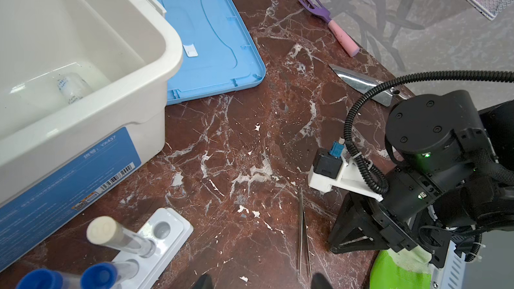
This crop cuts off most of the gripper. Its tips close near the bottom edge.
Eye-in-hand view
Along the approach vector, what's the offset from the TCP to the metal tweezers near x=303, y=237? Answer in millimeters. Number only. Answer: 191
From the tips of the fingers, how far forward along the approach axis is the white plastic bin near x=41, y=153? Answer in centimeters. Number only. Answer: 7.0
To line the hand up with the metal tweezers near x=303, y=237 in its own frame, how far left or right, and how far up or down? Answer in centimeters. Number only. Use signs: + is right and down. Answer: [6.7, 16.2]
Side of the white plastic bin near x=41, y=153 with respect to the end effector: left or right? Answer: left
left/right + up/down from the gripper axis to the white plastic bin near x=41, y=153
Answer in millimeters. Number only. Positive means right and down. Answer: [-143, -28]
